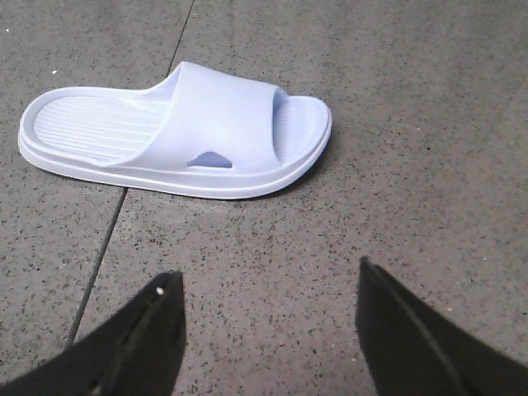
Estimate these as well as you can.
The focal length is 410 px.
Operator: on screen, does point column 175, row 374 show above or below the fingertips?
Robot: below
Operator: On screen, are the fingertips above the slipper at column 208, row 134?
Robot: no
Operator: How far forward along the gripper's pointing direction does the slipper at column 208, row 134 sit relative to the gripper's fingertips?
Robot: about 17.9 centimeters
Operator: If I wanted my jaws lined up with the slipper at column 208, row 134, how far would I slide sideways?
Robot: left: 4.1 centimeters
